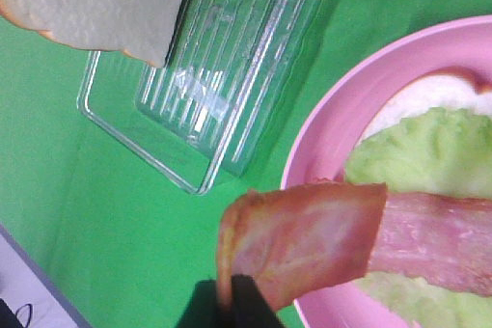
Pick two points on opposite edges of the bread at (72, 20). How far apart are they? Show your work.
True size ≈ 11.3 cm
Opposite edges: (9, 20), (176, 20)
Size in the image = 176 − 9 = 167 px
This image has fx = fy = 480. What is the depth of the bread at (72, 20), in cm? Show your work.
Distance from the camera = focal length × true size / size in the image = 480 × 11.3 / 167 = 32.5 cm
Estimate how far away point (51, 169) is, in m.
0.467
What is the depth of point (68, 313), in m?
0.972
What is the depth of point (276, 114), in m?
0.311
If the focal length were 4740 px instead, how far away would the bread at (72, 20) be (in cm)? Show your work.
Distance from the camera = focal length × true size / size in the image = 4740 × 11.3 / 167 = 320.7 cm
